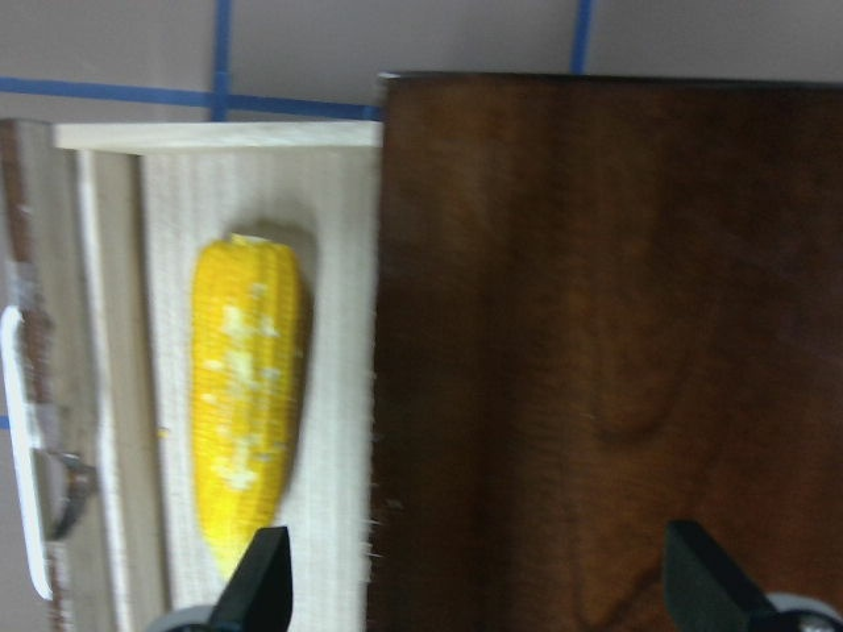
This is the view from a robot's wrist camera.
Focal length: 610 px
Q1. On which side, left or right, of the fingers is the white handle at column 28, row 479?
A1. left

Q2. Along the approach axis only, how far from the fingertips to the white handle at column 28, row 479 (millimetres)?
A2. 111

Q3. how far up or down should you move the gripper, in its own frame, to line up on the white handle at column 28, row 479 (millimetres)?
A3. down: 28

